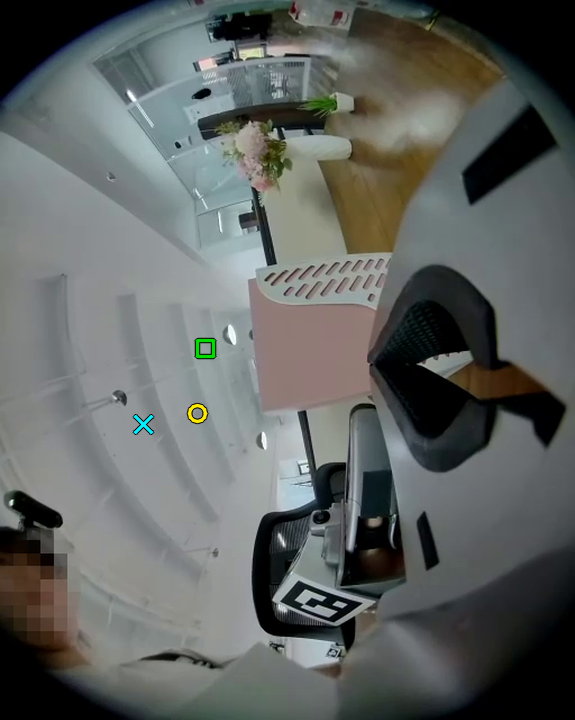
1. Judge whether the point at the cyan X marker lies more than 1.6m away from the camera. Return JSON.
{"value": true}
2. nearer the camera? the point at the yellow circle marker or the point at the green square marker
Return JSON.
{"value": "point at the yellow circle marker"}
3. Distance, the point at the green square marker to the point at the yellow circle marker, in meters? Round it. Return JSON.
{"value_m": 1.7}
